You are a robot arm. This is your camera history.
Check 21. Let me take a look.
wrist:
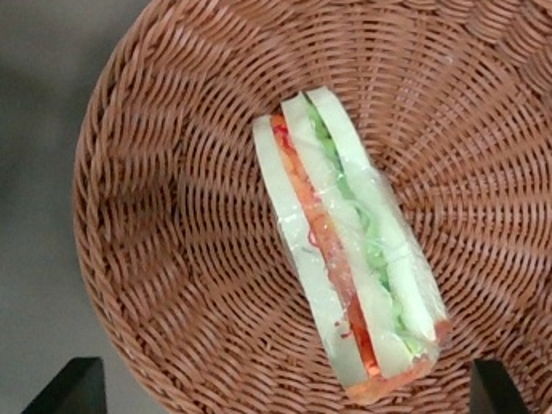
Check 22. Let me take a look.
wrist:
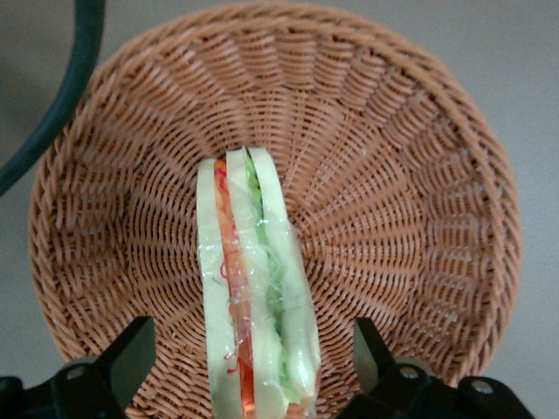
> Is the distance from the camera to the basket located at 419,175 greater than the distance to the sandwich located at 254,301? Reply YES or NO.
YES
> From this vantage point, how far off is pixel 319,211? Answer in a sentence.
The z-distance from the camera to pixel 319,211 is 23.4 cm.
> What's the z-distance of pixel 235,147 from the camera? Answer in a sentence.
Relative to the camera, pixel 235,147 sits at a depth of 22.8 cm.
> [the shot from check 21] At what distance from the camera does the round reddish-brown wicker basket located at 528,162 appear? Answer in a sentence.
In camera coordinates, the round reddish-brown wicker basket located at 528,162 has a depth of 31.7 cm.
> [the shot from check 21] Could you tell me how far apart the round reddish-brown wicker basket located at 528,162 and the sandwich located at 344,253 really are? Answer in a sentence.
Taking depth into account, the round reddish-brown wicker basket located at 528,162 and the sandwich located at 344,253 are 12.5 cm apart.
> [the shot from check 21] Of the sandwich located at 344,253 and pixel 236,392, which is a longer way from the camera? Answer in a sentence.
Ranking the sandwich located at 344,253 and pixel 236,392 by depth, the farther comes out as pixel 236,392.
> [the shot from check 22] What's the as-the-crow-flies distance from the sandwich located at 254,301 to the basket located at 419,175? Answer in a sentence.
The sandwich located at 254,301 and the basket located at 419,175 sit about 14.0 cm from each other.
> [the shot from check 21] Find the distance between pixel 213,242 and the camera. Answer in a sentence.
Along the camera's viewing axis, pixel 213,242 is 36.4 cm out.
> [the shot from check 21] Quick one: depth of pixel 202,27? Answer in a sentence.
From where the picture was taken, pixel 202,27 is about 30.8 cm away.
